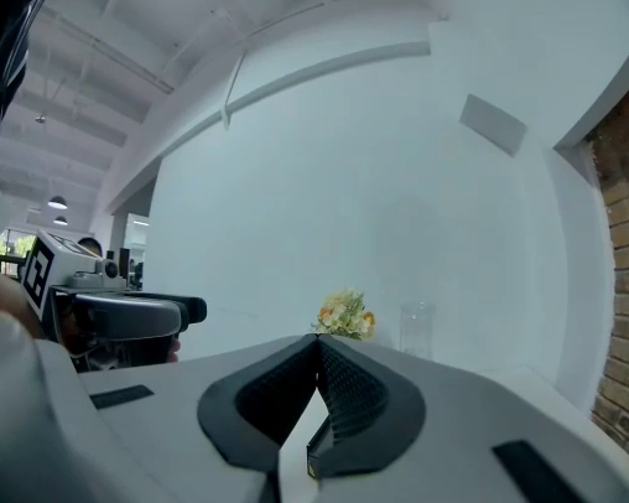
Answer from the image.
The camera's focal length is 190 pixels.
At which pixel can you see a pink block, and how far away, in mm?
Not in view.
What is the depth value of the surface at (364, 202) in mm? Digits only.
627
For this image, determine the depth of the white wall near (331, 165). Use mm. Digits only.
689
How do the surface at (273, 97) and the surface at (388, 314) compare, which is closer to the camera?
surface at (388, 314)
